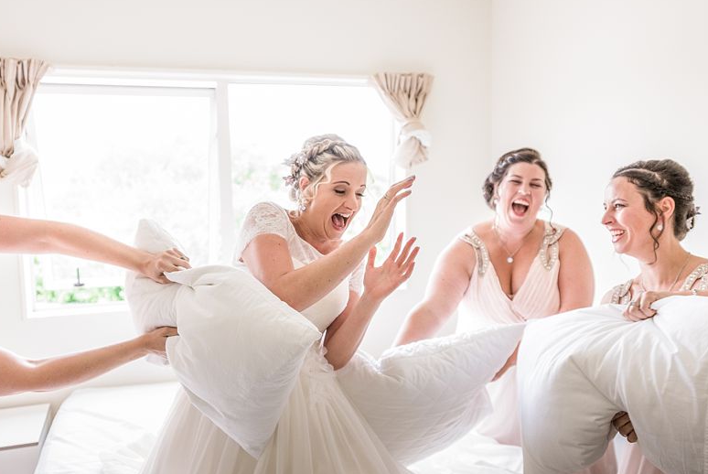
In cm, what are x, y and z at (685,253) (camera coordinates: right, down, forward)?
(98, 5, 172)

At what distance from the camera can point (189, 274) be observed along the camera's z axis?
1.35 meters

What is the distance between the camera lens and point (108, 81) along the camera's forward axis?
305 cm

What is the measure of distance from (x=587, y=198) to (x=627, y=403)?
1898 millimetres

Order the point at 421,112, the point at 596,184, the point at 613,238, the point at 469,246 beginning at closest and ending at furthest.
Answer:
the point at 613,238 → the point at 469,246 → the point at 596,184 → the point at 421,112

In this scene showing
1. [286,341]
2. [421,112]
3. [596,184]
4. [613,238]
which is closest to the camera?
[286,341]

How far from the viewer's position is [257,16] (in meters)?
3.18

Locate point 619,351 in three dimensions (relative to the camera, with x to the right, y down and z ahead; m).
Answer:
(0.57, 0.25, 1.25)

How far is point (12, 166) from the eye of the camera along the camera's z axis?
2752 mm

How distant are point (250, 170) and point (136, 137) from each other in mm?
655

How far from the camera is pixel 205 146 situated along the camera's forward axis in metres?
3.37

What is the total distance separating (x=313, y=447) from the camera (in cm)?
134

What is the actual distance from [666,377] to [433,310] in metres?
1.03

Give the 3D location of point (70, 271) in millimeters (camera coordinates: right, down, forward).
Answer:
(-1589, 193, 3210)

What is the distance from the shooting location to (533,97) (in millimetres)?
3272

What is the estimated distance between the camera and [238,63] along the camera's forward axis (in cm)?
317

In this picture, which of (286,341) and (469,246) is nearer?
(286,341)

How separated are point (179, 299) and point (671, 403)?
105 cm

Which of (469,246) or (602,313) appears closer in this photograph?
(602,313)

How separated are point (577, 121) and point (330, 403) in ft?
7.15

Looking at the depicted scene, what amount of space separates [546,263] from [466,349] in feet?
2.42

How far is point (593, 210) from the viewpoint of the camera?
2884mm

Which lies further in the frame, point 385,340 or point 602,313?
point 385,340
